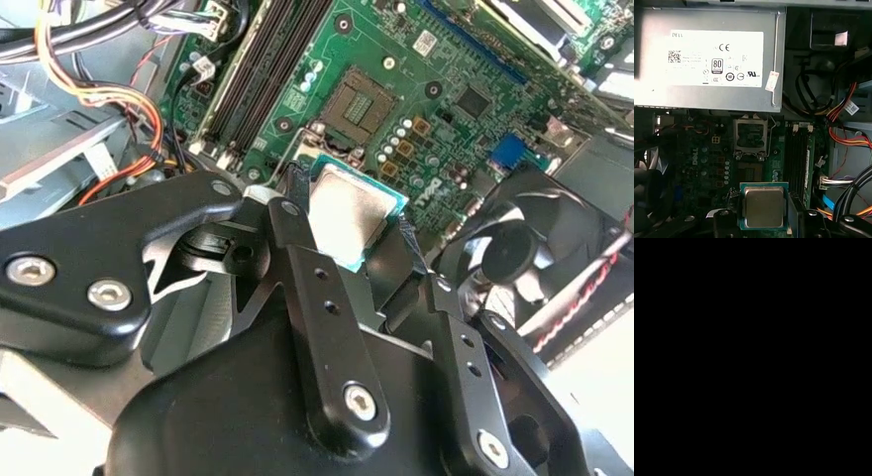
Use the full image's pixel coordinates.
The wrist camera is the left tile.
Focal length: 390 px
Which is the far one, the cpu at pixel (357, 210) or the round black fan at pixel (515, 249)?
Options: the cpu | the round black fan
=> the round black fan
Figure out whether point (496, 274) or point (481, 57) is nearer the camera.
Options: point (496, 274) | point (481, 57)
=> point (496, 274)
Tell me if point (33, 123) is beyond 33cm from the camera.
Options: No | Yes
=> No
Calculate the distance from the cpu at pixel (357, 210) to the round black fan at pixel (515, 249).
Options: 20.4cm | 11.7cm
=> 11.7cm
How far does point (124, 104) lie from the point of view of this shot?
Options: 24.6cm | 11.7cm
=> 24.6cm
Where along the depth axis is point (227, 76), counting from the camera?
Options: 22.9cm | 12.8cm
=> 22.9cm
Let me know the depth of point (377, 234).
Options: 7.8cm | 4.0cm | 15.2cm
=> 15.2cm
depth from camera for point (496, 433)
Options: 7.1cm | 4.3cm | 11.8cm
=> 7.1cm
